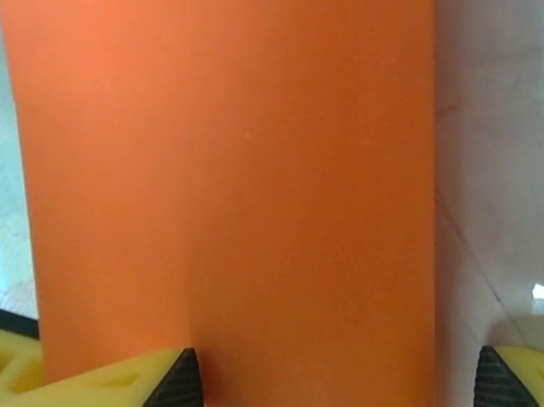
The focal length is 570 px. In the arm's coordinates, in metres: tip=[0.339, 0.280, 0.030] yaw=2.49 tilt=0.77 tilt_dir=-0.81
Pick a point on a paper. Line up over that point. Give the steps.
Paper: at (235, 104)
Going straight down, the gripper lands at: (337, 376)
Gap right in the image ≈ -0.016 m
Gap up in the image ≈ 0.044 m
Image right, in the arm's axes = (cos(yaw), sin(yaw)) = (cos(2.49), sin(2.49)) = (-0.795, 0.606)
Image up, in the arm's axes = (-sin(yaw), cos(yaw)) = (-0.606, -0.795)
Move = gap right * image right + gap up * image up = -0.016 * (-0.795, 0.606) + 0.044 * (-0.606, -0.795) = (-0.014, -0.045) m
Target = tip + move = (0.339, 0.280) + (-0.014, -0.045) = (0.325, 0.235) m
Length of the move = sqrt((-0.014)^2 + (-0.045)^2) = 0.047 m
Lined up before the move (within 0.02 m)? 0.047 >= 0.02, so no
